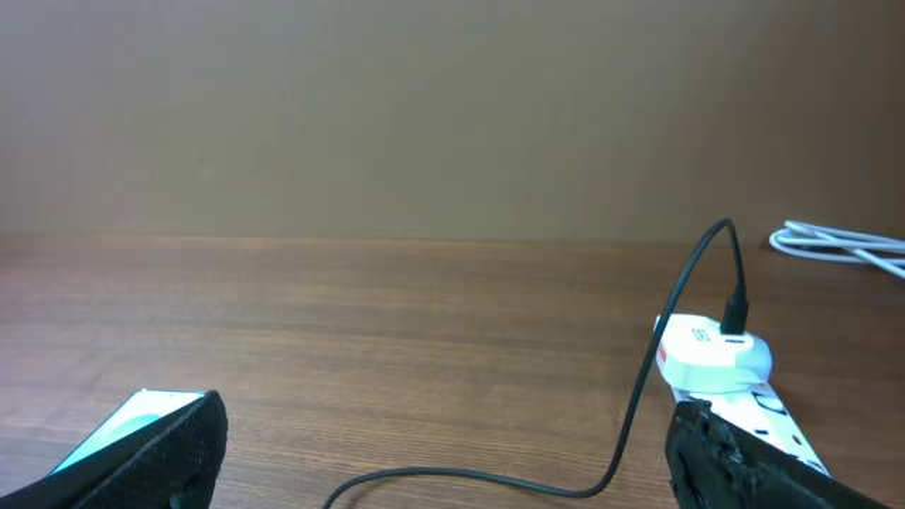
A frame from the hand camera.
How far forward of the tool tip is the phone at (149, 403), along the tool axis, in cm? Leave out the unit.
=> 21
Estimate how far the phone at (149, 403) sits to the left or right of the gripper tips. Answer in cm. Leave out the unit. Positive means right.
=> -24
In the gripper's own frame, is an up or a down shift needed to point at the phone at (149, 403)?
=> down
